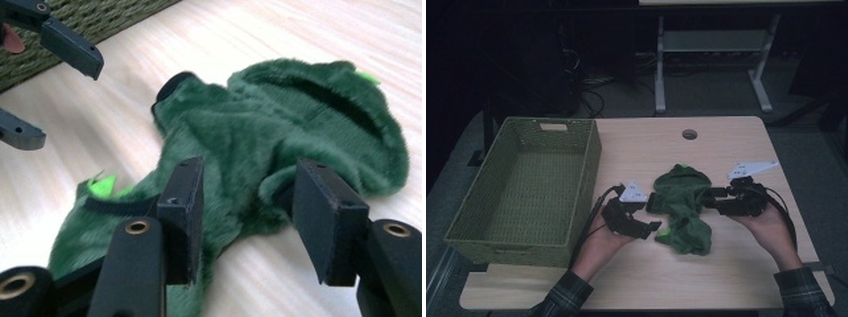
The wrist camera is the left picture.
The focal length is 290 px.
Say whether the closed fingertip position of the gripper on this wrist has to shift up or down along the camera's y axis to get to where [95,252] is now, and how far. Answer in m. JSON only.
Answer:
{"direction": "down", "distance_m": 0.037}

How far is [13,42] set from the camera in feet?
0.706

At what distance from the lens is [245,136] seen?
0.171 metres

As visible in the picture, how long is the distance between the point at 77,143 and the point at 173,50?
0.449 ft

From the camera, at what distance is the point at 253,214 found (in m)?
0.178

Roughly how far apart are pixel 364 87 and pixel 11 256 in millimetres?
274

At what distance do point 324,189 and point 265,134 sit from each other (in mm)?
88

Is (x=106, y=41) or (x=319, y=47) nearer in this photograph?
(x=319, y=47)

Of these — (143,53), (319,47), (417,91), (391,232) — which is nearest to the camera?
(391,232)

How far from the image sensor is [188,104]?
0.690ft

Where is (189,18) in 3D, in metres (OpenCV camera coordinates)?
(-0.025, -0.164, 0.334)

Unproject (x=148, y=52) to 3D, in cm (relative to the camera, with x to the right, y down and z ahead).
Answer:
(-6.7, -11.4, 30.9)

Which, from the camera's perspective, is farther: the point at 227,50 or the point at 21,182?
the point at 227,50

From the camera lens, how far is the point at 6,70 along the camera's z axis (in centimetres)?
29.2

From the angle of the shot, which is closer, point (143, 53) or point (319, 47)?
point (319, 47)

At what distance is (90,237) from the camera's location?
14.4 cm

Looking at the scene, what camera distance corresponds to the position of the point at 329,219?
0.074 metres

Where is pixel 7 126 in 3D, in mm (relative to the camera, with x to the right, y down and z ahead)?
(-109, -17, 156)

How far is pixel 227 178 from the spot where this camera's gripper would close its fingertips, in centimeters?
6.3

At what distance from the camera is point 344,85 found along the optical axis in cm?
19.4

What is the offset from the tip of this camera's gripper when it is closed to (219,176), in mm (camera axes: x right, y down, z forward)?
(-7, 2, 66)

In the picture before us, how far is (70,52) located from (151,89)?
93 mm

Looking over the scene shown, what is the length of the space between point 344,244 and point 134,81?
0.260 metres

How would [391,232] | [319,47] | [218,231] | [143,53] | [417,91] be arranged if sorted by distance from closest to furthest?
[391,232] → [218,231] → [417,91] → [319,47] → [143,53]

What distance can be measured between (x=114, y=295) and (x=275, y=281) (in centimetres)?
14.3

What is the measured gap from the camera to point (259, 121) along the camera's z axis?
0.171 meters

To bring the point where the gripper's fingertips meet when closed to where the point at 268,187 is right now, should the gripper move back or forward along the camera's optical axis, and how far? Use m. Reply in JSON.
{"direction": "forward", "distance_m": 0.051}
